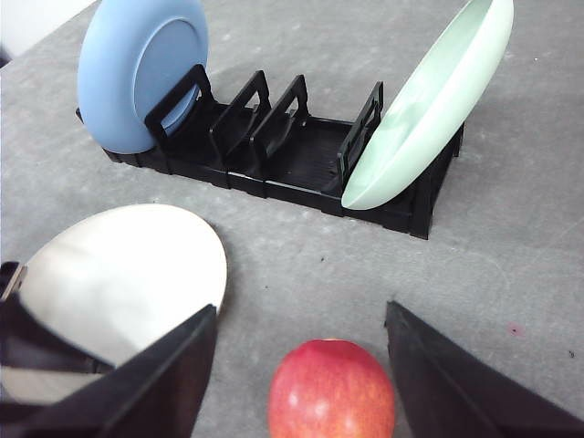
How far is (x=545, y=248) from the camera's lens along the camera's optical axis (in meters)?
0.334

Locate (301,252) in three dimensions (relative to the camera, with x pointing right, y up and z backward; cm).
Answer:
(0.1, -3.2, -38.1)

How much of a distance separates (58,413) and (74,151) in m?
0.567

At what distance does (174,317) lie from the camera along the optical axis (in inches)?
14.41

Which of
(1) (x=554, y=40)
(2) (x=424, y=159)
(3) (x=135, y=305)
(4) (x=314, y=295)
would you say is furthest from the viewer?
(1) (x=554, y=40)

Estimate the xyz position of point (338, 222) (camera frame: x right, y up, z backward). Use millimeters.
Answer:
(36, -4, -394)

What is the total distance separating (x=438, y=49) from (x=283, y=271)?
239mm

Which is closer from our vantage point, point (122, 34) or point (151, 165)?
point (122, 34)

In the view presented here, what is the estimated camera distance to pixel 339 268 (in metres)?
0.362

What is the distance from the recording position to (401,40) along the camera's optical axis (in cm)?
56.1

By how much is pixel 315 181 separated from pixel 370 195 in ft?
0.469

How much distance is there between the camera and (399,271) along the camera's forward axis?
0.348m

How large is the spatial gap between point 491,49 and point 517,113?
21.8 cm

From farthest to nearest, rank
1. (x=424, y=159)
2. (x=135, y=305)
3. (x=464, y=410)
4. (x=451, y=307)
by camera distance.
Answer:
(x=135, y=305) > (x=451, y=307) > (x=424, y=159) > (x=464, y=410)

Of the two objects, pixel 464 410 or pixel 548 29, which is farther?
pixel 548 29

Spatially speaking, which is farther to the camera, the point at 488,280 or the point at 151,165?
the point at 151,165

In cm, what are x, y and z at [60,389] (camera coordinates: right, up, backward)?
(-18.2, -13.1, -31.5)

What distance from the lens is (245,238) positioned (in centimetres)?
40.5

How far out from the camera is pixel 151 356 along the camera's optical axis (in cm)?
9.1

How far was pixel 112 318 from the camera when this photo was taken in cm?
38.0

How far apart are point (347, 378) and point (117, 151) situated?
347 mm

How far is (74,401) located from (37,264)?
387 mm

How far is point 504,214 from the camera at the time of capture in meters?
0.361
